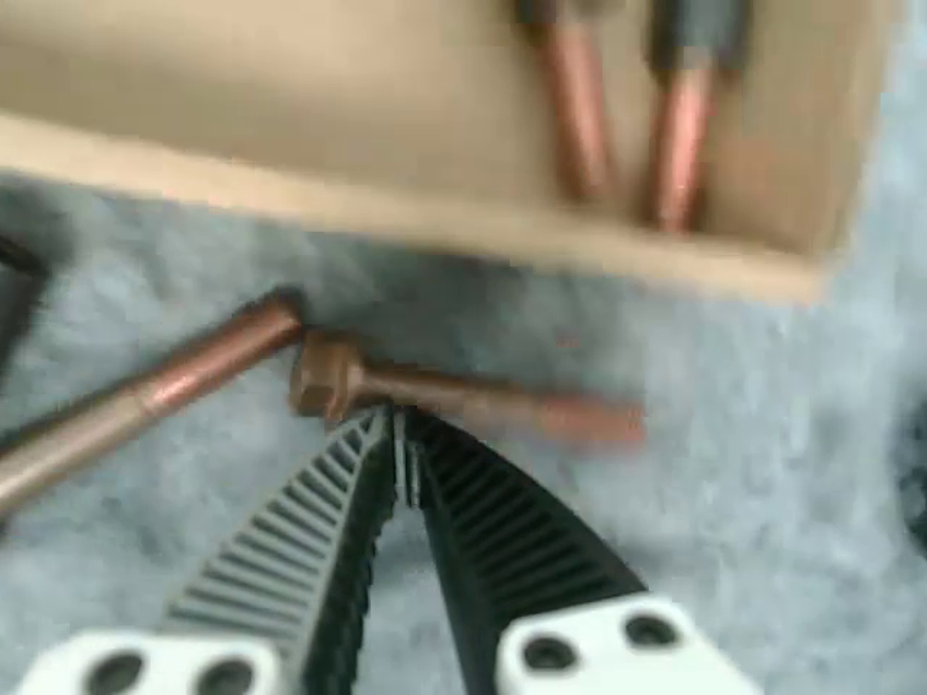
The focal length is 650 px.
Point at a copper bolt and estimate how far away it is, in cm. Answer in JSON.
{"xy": [333, 382], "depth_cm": 11.9}
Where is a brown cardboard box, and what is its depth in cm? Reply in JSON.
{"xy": [381, 119], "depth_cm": 12.6}
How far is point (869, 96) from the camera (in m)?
0.107
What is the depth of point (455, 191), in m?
0.129
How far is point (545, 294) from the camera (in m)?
0.131
